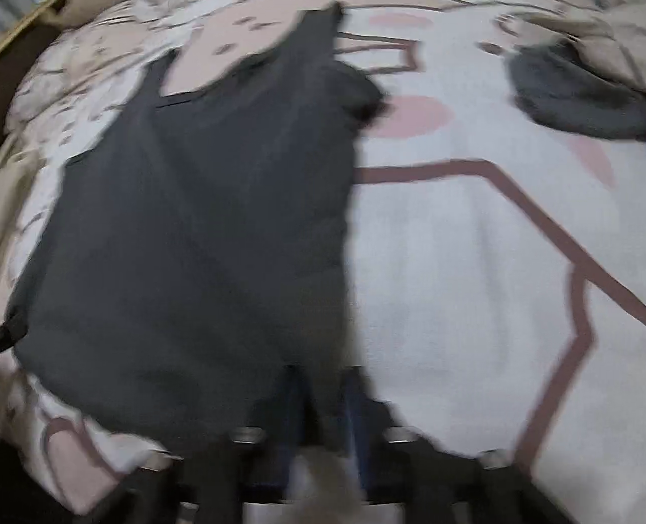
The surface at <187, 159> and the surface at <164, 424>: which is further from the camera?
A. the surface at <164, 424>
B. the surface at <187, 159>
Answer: B
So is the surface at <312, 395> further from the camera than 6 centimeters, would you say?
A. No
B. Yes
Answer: B
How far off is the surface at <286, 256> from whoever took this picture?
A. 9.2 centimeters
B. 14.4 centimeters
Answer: B
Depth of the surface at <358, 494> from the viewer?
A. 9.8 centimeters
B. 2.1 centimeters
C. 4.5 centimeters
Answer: A
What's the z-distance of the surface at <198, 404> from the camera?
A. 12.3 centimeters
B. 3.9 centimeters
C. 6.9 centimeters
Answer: A
